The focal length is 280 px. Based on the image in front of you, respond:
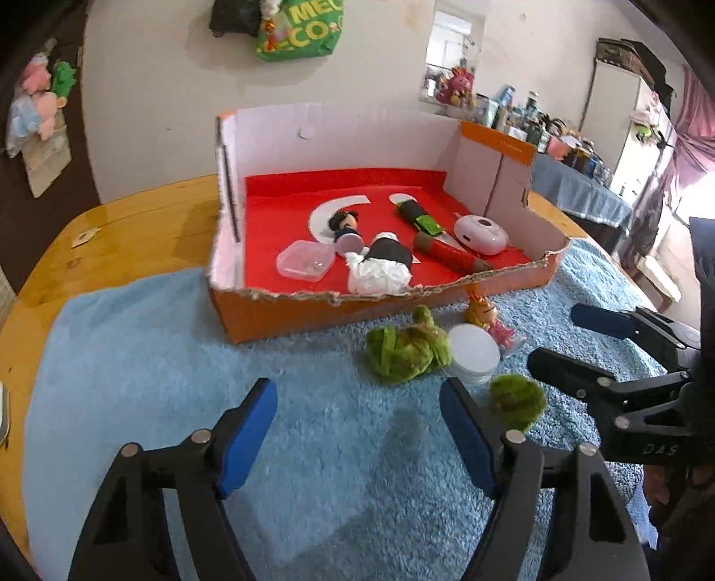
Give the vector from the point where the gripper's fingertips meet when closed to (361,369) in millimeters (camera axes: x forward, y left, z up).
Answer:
(20, -2, -2)

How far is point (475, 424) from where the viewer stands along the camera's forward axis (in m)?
0.078

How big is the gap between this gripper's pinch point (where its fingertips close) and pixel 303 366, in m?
0.035

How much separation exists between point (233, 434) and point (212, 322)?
11.1 cm

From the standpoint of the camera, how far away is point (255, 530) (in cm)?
8.5

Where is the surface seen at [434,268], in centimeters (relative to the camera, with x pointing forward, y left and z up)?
(21.7, -6.2, 2.9)

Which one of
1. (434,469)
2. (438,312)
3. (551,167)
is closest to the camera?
(434,469)

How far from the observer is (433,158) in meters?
0.307

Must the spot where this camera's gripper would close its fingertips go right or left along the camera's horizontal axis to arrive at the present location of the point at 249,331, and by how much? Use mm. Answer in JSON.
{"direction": "left", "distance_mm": 61}

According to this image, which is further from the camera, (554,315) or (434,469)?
(554,315)

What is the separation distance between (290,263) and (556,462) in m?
0.183

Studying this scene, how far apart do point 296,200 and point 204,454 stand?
10.73 inches

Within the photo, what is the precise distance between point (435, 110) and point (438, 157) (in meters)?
1.082

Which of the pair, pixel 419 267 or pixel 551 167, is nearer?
pixel 419 267

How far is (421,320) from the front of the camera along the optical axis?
6.16 inches

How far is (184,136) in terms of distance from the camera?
2.960ft

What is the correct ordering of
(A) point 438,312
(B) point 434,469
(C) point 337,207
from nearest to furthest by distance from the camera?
(B) point 434,469 → (A) point 438,312 → (C) point 337,207

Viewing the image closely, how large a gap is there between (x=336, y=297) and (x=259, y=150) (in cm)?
22.2

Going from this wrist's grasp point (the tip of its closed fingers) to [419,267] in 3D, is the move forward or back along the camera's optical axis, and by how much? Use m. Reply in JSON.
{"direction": "forward", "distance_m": 0.085}

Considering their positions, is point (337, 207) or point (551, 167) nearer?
point (337, 207)

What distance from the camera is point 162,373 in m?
0.132

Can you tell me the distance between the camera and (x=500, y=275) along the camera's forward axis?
16.8cm

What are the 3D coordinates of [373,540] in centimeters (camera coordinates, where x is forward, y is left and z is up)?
(8.8, -0.7, -10.4)

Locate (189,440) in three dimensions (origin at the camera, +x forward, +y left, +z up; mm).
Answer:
(67, 53, -43)

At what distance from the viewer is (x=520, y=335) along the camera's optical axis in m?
0.162

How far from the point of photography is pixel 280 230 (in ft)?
0.786

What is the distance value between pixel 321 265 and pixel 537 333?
0.554 ft
